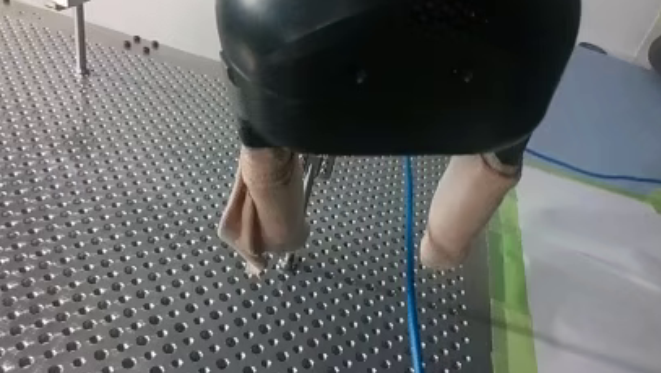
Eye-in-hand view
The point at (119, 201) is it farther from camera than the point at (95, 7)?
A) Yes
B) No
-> B) No
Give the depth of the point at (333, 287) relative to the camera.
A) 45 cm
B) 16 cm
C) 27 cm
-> A) 45 cm
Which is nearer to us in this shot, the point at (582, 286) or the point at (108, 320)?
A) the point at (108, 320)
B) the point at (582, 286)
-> A) the point at (108, 320)
